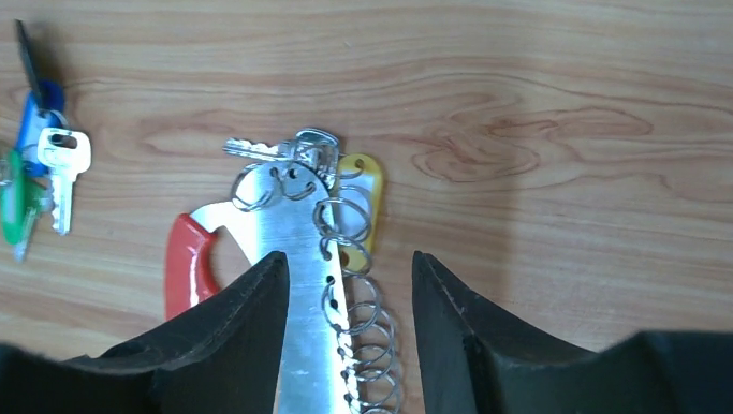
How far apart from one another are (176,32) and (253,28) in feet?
0.126

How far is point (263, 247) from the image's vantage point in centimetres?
19.6

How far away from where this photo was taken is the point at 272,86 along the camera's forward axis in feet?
0.636

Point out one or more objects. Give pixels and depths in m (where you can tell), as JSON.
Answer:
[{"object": "keyring", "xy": [317, 151]}, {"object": "keys", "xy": [261, 149], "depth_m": 0.195}, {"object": "shiny metal strip", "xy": [291, 237], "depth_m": 0.191}]

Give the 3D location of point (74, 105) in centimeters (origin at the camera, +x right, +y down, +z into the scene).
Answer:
(-14.3, -5.0, 21.9)

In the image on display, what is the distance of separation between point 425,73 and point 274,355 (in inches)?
4.63

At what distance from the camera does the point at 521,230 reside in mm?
175

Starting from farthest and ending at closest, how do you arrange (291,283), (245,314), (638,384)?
1. (291,283)
2. (245,314)
3. (638,384)

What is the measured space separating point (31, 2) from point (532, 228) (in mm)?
257

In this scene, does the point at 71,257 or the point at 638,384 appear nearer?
the point at 638,384

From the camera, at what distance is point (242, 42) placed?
0.195 meters

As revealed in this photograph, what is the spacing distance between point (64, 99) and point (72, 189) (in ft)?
0.146

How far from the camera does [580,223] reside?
0.556 feet

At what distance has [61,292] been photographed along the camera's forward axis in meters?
0.230

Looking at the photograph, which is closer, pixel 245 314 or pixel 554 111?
pixel 245 314

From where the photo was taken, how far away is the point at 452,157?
17.8 cm

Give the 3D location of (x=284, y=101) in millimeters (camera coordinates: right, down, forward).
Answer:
(-35, -44, 193)

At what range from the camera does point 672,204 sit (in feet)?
0.531
